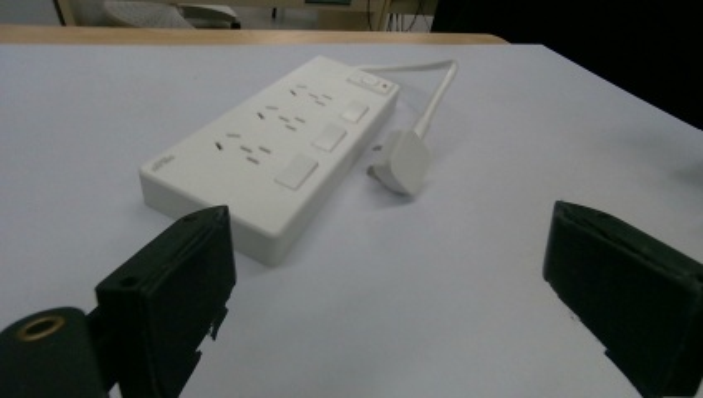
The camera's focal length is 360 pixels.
[request] Please report the distance between the lens and the spot at (x=276, y=163).
[reply] 0.213m.
[request] Between the spot at (x=420, y=292) and the spot at (x=47, y=90), which is at greater depth?
[reply] The spot at (x=47, y=90).
[request] Distance from the spot at (x=518, y=50) to the spot at (x=420, y=292)?
[reply] 0.526m.
[request] Is the spot at (x=440, y=115) more than 0.6m from where the picture was taken? Return a boolean.
[reply] False
[request] Give me the depth of the spot at (x=267, y=357).
[reply] 0.156m.
[request] Could you check which is nearer to the camera, the spot at (x=516, y=116) or the spot at (x=518, y=50)?
[reply] The spot at (x=516, y=116).
[request] how far is the spot at (x=440, y=115) from the spot at (x=47, y=90) in real life
[reply] 0.325m.
